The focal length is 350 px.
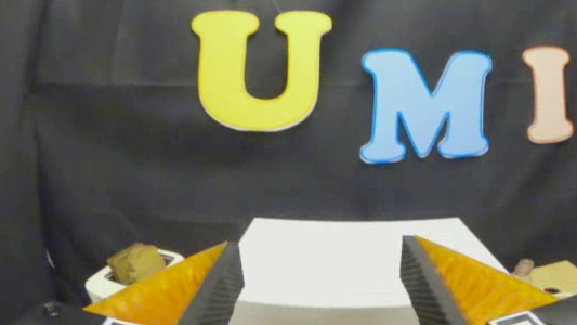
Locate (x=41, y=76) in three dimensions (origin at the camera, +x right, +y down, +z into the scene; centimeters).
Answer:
(-68.6, -21.8, 74.9)

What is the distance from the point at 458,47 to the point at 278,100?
19.33 inches

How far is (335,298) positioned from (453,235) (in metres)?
0.289

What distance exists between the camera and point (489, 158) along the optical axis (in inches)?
31.32

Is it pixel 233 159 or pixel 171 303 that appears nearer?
pixel 171 303

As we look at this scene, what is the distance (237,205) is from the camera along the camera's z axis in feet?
2.732

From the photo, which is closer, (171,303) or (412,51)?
(171,303)

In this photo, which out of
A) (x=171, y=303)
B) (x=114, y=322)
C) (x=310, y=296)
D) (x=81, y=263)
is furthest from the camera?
(x=81, y=263)

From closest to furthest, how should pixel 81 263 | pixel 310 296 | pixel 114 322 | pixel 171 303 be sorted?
pixel 114 322 → pixel 171 303 → pixel 310 296 → pixel 81 263

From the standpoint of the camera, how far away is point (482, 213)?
2.679ft

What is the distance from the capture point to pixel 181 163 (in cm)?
81.8

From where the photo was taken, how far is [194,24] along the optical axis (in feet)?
2.529

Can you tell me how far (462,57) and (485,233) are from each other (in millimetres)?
543

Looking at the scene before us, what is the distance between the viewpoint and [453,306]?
92mm

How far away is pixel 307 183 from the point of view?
2.711 feet

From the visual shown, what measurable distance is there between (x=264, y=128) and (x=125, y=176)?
38.7cm

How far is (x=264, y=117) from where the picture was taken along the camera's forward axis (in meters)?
0.803

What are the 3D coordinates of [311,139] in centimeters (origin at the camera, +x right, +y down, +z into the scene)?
(5.3, -6.1, 81.3)

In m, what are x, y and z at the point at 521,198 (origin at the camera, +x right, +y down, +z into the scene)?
(0.629, 0.150, 0.801)

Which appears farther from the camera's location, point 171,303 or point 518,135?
point 518,135

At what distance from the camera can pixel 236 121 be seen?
31.65 inches

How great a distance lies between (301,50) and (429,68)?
32.6 cm

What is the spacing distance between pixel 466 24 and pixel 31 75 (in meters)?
1.204
